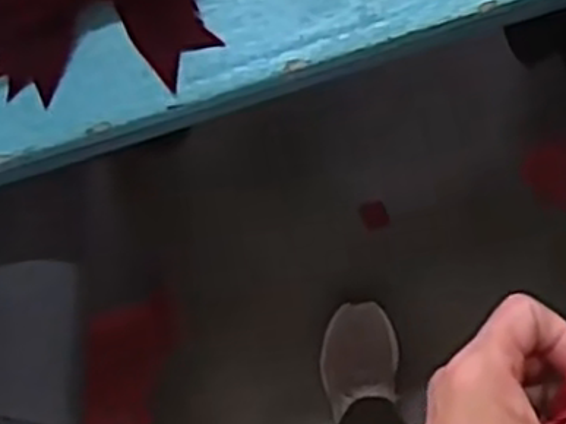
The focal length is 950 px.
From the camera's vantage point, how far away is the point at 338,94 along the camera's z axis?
4.651 ft

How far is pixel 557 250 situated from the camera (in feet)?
4.983

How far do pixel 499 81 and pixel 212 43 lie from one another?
0.977 metres

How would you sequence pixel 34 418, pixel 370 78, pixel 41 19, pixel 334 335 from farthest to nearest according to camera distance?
pixel 370 78, pixel 334 335, pixel 34 418, pixel 41 19

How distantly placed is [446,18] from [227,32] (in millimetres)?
133

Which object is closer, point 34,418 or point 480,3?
point 480,3

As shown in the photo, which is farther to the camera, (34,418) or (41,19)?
(34,418)

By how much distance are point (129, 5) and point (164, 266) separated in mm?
775

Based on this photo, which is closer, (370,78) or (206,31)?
(206,31)

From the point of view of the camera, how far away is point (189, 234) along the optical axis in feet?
4.359

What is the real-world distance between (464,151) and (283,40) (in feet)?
3.138

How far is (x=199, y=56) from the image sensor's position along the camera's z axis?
1.875 feet

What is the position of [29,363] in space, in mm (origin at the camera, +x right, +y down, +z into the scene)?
(-181, 108, 696)

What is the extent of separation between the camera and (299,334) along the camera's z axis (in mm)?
1443

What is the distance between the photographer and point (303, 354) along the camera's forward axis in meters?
1.449

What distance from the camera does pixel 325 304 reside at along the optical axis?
1.456 m

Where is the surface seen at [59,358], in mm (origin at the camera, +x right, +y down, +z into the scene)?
(-164, 108, 712)

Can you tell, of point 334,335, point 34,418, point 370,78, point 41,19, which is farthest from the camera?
point 370,78

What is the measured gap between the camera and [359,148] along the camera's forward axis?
1.445 meters

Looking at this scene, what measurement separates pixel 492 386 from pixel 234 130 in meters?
1.030

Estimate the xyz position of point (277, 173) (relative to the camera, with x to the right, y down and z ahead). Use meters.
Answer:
(-0.008, -0.058, 1.399)

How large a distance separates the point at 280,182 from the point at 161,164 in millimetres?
195

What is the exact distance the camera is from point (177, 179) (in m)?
1.311
